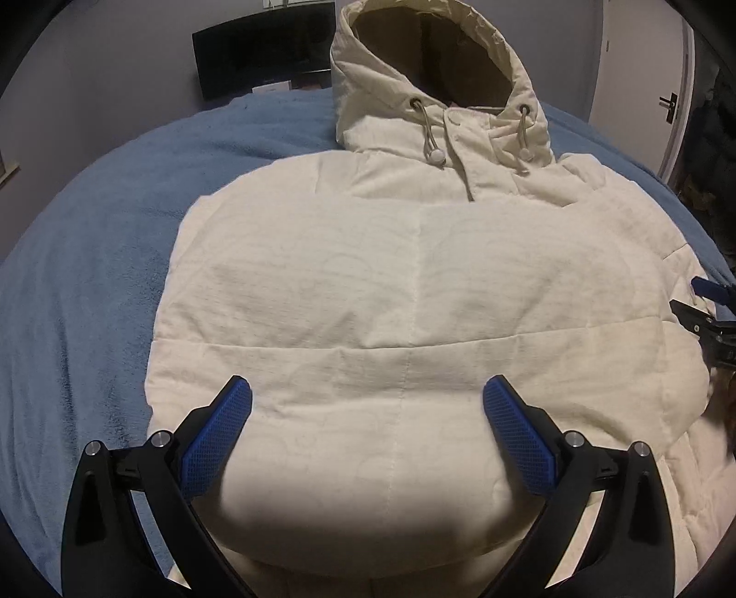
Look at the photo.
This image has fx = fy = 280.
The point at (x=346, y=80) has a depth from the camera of 9.4 in.
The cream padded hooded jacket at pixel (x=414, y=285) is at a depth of 5.4 in.
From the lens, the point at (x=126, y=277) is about 7.1 in away.
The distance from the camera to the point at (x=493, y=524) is 2.8 in.
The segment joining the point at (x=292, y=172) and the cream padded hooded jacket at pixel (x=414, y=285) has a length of 6.6 in.
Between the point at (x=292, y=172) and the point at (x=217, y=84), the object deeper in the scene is the point at (x=217, y=84).
